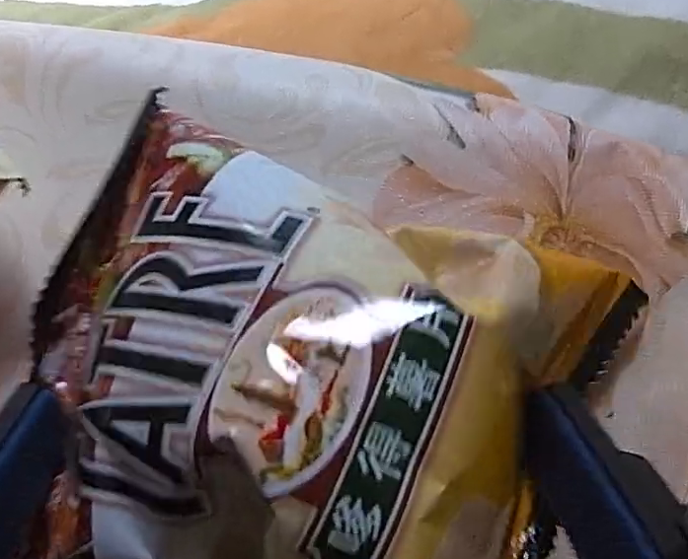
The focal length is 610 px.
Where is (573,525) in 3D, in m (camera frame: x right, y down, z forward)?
(0.038, 0.040, 0.088)

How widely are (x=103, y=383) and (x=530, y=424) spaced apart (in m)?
0.074

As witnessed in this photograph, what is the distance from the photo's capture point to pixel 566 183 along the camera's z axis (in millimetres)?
149

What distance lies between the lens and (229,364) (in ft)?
0.283

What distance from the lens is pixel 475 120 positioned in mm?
158

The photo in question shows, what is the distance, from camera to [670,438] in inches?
4.55

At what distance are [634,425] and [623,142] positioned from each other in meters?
0.077

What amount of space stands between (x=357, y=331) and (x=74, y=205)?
0.110 m

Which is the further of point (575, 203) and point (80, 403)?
point (575, 203)

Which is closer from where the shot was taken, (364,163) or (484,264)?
(484,264)

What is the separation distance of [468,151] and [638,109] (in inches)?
7.90

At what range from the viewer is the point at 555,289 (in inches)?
4.15

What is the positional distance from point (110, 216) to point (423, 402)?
0.067 m

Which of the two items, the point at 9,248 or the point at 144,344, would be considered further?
the point at 9,248

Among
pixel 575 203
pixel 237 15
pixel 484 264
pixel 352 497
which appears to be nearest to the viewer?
pixel 352 497

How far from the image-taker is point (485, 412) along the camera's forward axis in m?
0.092

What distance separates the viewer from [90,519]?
88 mm

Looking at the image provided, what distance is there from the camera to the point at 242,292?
9.1cm

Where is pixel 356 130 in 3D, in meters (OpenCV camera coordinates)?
(0.004, -0.040, 0.160)

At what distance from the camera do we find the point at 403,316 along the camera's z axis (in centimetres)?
8.9

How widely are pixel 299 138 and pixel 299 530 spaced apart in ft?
0.362

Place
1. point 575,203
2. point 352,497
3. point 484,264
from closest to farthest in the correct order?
point 352,497
point 484,264
point 575,203

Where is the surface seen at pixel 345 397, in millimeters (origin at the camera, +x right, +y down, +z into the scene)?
(0, 17, 84)
